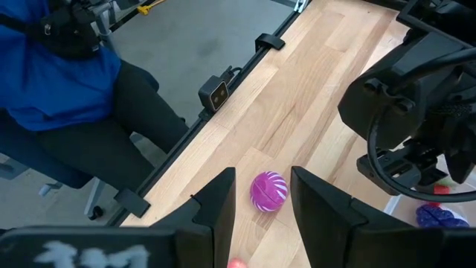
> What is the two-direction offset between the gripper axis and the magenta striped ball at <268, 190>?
3.0 cm right; 12.7 cm down
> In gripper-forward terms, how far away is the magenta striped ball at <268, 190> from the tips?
17.8 cm
